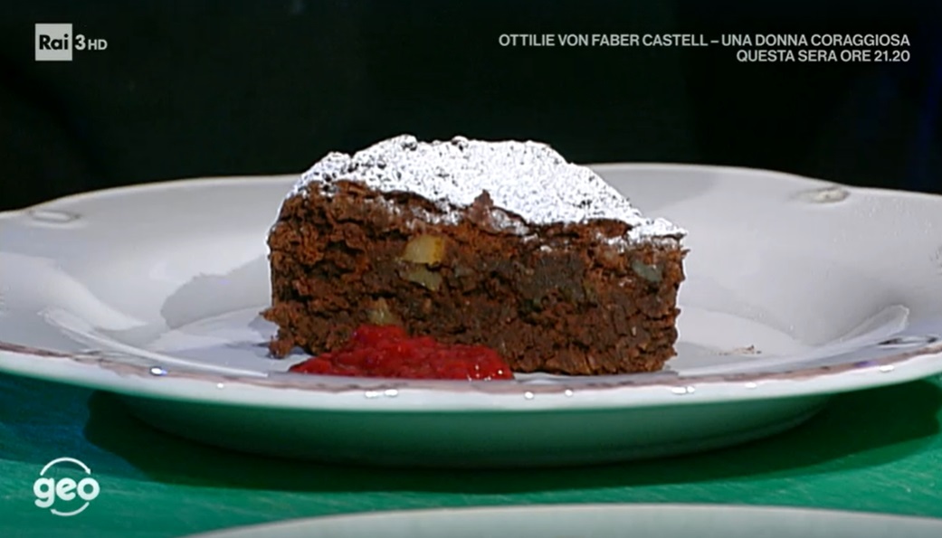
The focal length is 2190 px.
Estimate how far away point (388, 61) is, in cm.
64.5
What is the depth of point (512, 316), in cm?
53.9
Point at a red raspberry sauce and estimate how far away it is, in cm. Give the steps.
Position in the image: (405, 357)
Edge pixels: (294, 365), (509, 367)
Apparent span = √((509 - 294)² + (367 - 365)²) = 215 px
Physical span ≈ 4.9 cm
Distance from the camera = focal length × physical span / apparent span = 2190 × 4.9 / 215 = 49.9 cm
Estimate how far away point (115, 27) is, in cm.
60.4
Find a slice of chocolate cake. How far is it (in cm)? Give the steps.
Position in the image: (476, 257)
Edge pixels: (272, 231), (680, 282)
Apparent span = √((680 - 272)² + (282 - 231)²) = 411 px
Physical span ≈ 10.1 cm
Distance from the camera = focal length × physical span / apparent span = 2190 × 10.1 / 411 = 53.8 cm
